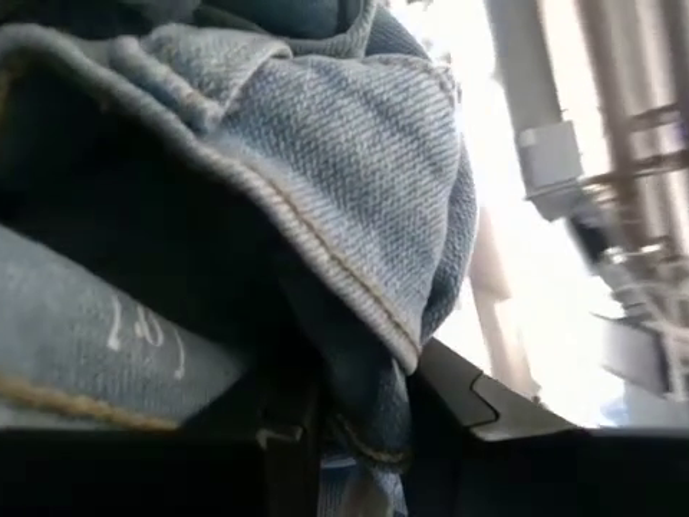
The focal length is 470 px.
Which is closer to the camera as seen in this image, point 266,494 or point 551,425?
point 266,494

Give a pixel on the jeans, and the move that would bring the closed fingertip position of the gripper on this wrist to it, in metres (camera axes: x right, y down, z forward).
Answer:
(366, 410), offset (0.004, 0.006, -0.033)

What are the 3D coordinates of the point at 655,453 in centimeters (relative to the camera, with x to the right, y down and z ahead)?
(2.3, 1.4, 3.6)

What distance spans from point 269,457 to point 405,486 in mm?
50

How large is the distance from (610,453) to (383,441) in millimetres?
46

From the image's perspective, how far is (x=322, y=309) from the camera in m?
0.074

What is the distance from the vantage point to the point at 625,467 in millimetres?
36

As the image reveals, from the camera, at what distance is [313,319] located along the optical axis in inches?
2.96

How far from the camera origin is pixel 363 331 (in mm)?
74

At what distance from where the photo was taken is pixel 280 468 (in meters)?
0.044

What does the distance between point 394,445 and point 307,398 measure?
2.2 centimetres

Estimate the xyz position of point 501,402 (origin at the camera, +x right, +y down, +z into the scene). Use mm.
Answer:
(21, 20, 66)

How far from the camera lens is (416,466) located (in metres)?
0.074

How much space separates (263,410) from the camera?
0.196 ft

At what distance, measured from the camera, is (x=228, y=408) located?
0.197 ft

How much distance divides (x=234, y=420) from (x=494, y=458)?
0.099ft

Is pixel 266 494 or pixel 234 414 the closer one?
pixel 266 494
